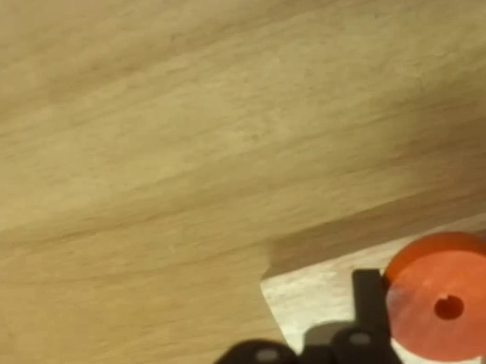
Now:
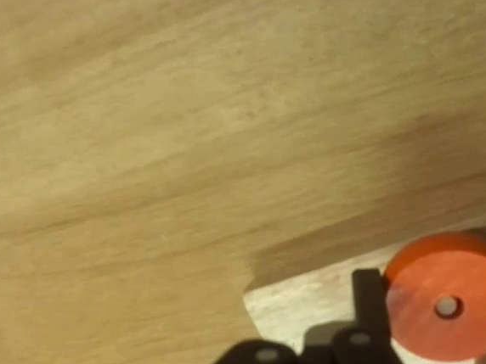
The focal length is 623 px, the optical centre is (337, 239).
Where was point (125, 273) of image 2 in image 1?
[134, 282]
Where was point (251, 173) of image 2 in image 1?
[254, 191]
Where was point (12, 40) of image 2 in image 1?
[32, 64]
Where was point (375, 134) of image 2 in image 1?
[370, 157]
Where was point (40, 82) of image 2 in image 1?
[57, 103]
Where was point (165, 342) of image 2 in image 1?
[171, 347]
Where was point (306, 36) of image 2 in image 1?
[308, 67]
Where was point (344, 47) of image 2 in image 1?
[343, 78]
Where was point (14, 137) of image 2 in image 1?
[32, 154]
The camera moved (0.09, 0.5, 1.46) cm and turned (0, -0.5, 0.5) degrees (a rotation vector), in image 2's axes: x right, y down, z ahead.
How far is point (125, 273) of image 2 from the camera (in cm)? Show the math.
In image 1: (134, 282)
Lens distortion: small
Without the rotation = (134, 282) rotated by (0, 0.5, -0.5) degrees = (140, 284)
Shift in x = 140 - 125 = 15 px
Pixels from centre = 140 - 337 = -197 px
Depth = (focal length · move right - pixels from centre · move ahead) / shift = (623 · 0.09 - (-197) · 1.46) / 15 = (56.07 - (-287.62)) / 15 = 343.69 / 15 = 22.9 cm
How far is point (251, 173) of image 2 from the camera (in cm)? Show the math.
In image 1: (254, 191)
Lens distortion: small
Without the rotation = (254, 191) rotated by (0, 0.5, -0.5) degrees = (259, 192)
Shift in y = 192 - 173 = 19 px
Pixels from centre = 192 - 239 = -47 px
Depth = (focal length · move down - pixels from centre · move ahead) / shift = (623 · 0.5 - (-47) · 1.46) / 19 = (311.5 - (-68.62)) / 19 = 380.12 / 19 = 20.0 cm
